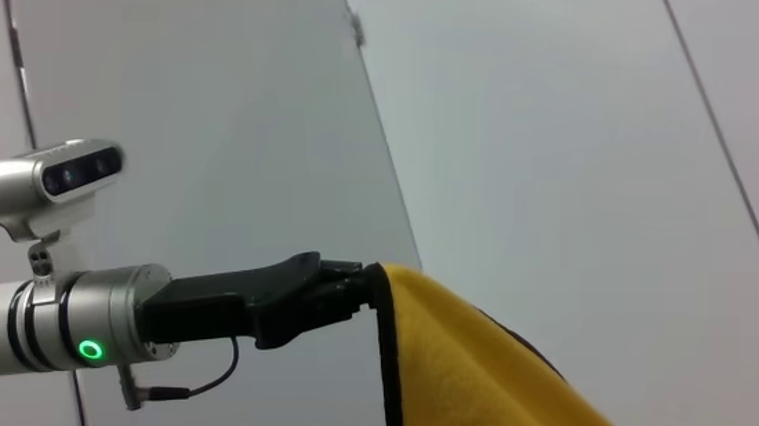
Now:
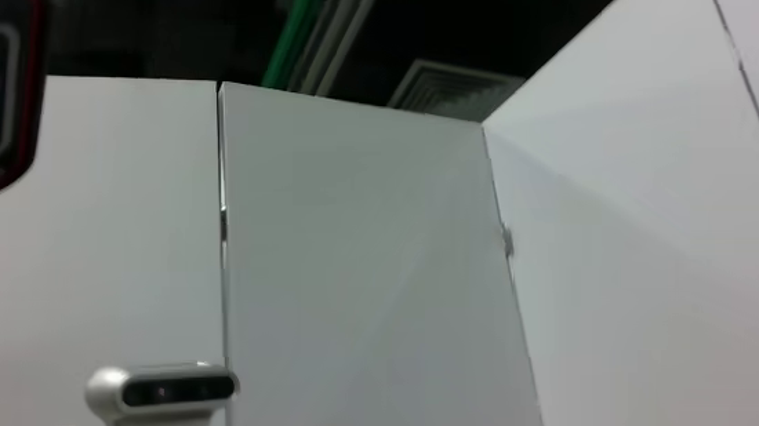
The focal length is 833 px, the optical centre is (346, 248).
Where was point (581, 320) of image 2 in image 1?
[436, 103]
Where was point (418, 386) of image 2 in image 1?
[270, 200]
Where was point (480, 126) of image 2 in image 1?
out of view
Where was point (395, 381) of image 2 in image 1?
[243, 197]
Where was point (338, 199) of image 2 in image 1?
[155, 1]
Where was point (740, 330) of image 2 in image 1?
[589, 85]
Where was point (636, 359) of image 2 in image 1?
[491, 135]
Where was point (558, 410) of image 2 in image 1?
[422, 203]
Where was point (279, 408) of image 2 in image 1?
[113, 244]
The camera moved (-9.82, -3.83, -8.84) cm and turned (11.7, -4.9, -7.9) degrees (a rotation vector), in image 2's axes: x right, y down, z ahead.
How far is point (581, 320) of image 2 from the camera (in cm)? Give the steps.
In image 1: (436, 103)
Lens distortion: small
With the camera's turn undone = (436, 103) rotated by (-11.7, 4.9, 7.9) degrees = (515, 292)
Disparity in x = 515 - 581 = -66 px
Pixels from centre = 515 - 346 = 169 px
Depth = (focal length * move right - pixels from centre * move ahead) / disparity = (833 * (-9.82) - 169 * (-8.84)) / (-66) = (-8180.06 - (-1493.96)) / (-66) = -6686.1 / (-66) = 101.3 cm
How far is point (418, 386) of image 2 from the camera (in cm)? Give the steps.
In image 1: (270, 200)
Lens distortion: small
With the camera's turn undone = (270, 200) rotated by (-11.7, 4.9, 7.9) degrees = (337, 365)
Disparity in x = 337 - 418 = -81 px
Pixels from centre = 337 - 346 = -9 px
Depth = (focal length * move right - pixels from centre * move ahead) / disparity = (833 * (-9.82) - (-9) * (-8.84)) / (-81) = (-8180.06 - 79.56) / (-81) = -8259.62 / (-81) = 102.0 cm
